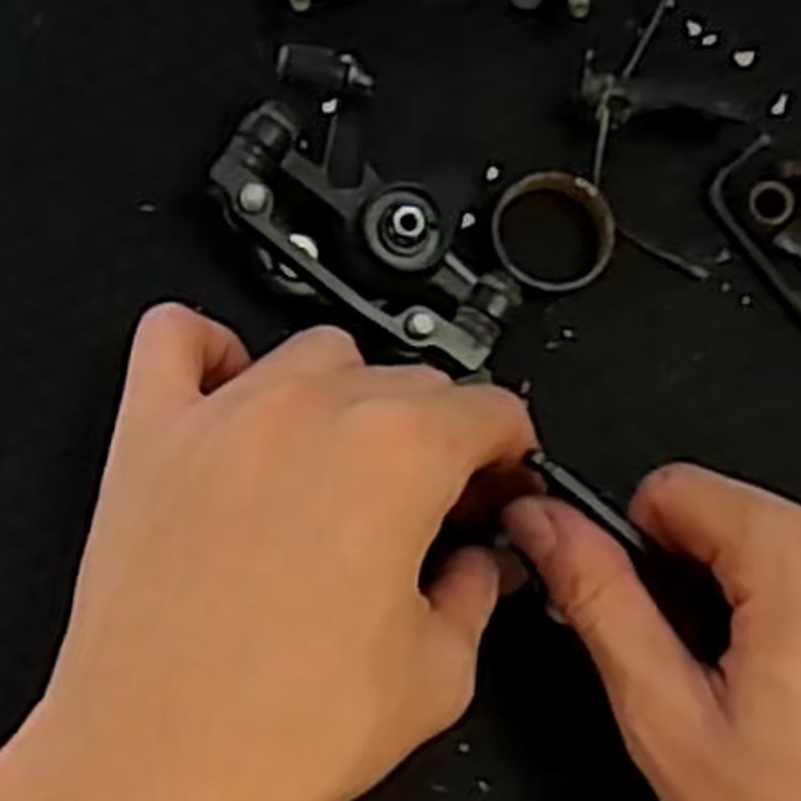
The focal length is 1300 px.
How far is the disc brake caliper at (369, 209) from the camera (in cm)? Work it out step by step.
Edges: (247, 113), (491, 356)
Physical size ≈ 8.7 cm
Size in pixels = √((491 − 247)² + (356 − 113)²) = 344 px
Distance from the camera = focal length × physical size ÷ size in pixels = 1300 × 8.7 ÷ 344 = 32.9 cm
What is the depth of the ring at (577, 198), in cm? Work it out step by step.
Edges: (489, 231), (616, 231)
Physical size ≈ 3.4 cm
Size in pixels = 616 − 489 = 127 px
Distance from the camera = focal length × physical size ÷ size in pixels = 1300 × 3.4 ÷ 127 = 34.8 cm
